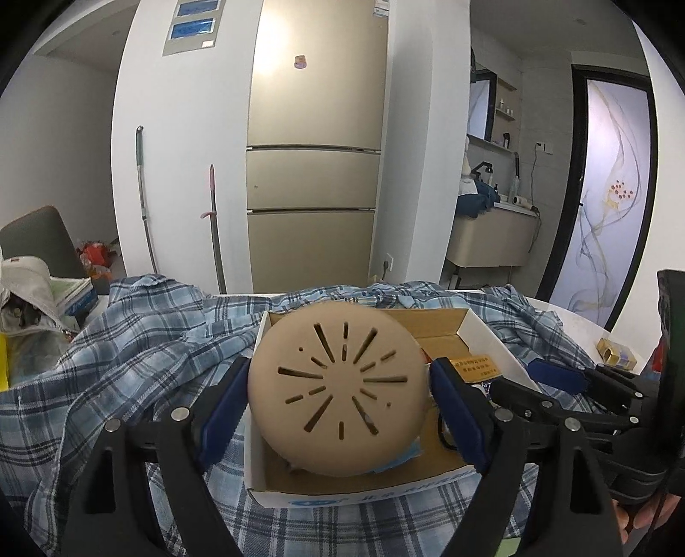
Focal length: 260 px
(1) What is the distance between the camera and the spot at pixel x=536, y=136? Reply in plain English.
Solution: It's roughly 139.6 cm from the lens.
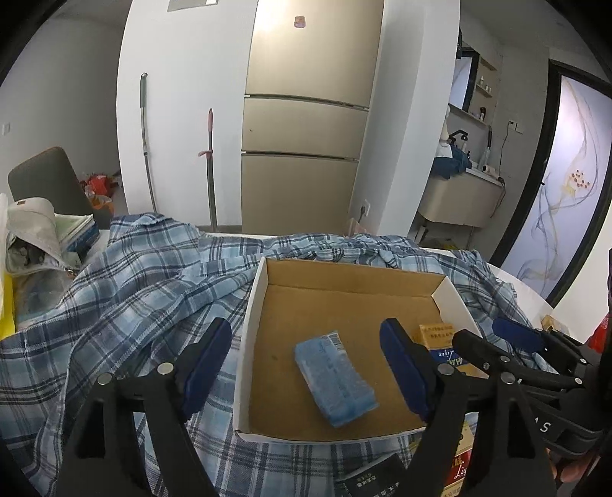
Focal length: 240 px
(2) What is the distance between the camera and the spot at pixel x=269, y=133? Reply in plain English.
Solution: It's roughly 85.5 cm from the lens.
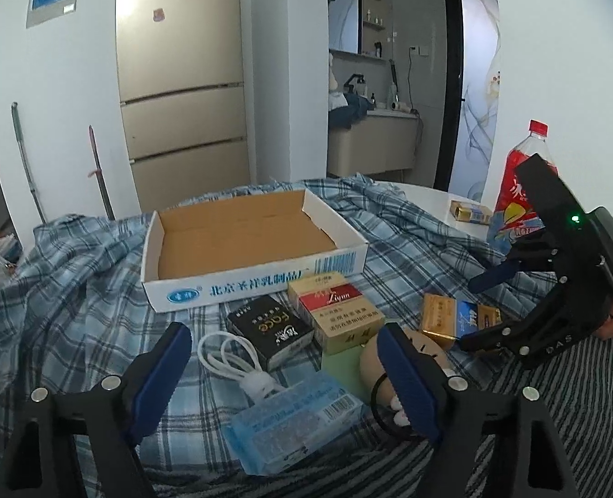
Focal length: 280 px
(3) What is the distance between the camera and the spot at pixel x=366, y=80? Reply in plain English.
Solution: It's roughly 186.3 cm from the lens.
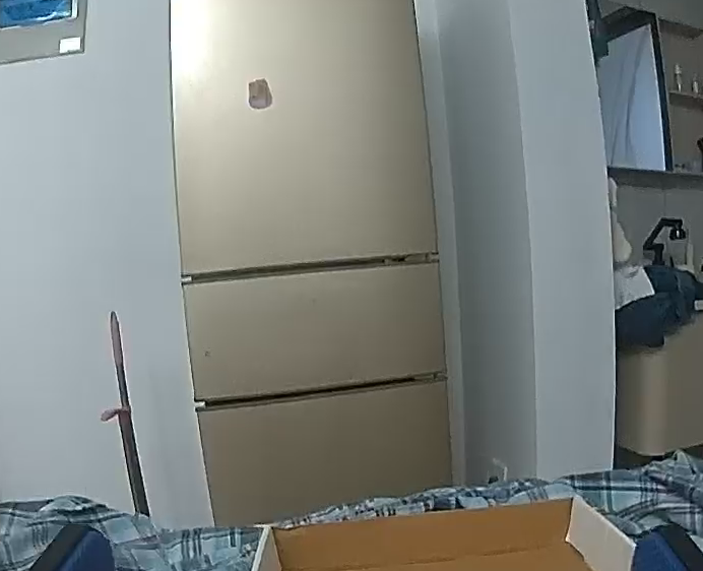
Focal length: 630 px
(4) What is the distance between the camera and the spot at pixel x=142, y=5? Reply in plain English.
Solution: It's roughly 162.6 cm from the lens.
